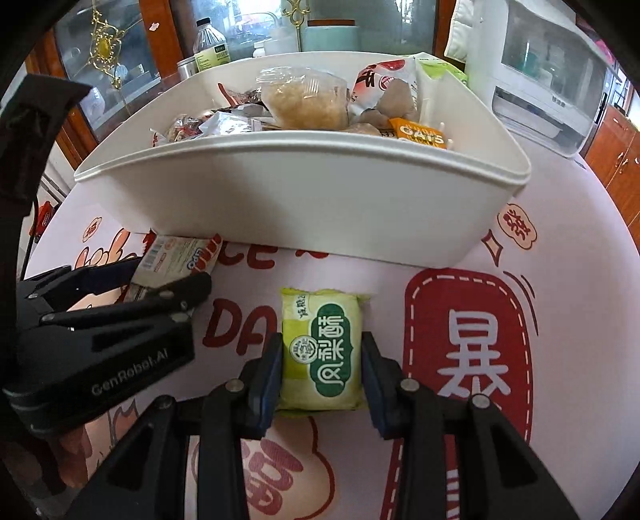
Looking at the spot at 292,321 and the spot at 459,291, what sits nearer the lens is the spot at 292,321.
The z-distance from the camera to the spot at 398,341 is 12.8 cm.
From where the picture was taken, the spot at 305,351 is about 11.1 cm away.
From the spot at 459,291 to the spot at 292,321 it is 10.7 cm.
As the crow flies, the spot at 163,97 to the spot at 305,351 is 31.0 cm.
